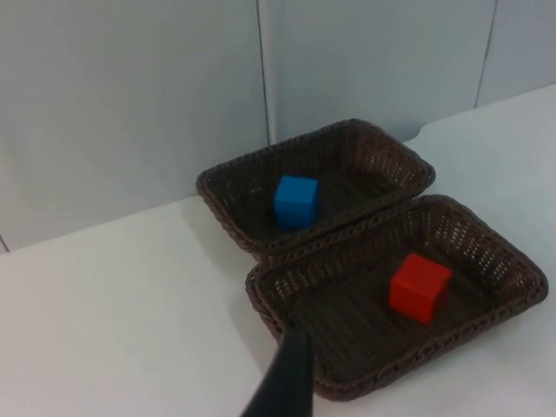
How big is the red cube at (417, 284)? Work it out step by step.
Real span ≈ 6.7 cm
Opposite edges: (404, 314), (429, 260)
Span in pixels = sqrt((429 - 404)^2 + (314 - 260)^2) = 60 px
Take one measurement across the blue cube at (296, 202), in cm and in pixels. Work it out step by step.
Real span ≈ 5.8 cm
Opposite edges: (273, 202), (317, 202)
Span in pixels = 317 - 273 = 44 px
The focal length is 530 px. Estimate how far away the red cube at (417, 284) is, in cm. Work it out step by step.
Depth = focal length * real span / span in pixels = 530 * 6.7 / 60 = 59.2 cm
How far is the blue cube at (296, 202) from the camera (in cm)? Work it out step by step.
Depth = focal length * real span / span in pixels = 530 * 5.8 / 44 = 69.9 cm
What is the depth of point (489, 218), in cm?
74.8
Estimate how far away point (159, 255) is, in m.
0.722
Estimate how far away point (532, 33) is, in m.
0.918
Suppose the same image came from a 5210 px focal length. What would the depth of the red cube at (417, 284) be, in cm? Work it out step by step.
Depth = focal length * real span / span in pixels = 5210 * 6.7 / 60 = 581.8 cm
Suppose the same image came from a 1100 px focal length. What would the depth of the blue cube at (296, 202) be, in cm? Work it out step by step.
Depth = focal length * real span / span in pixels = 1100 * 5.8 / 44 = 145.0 cm
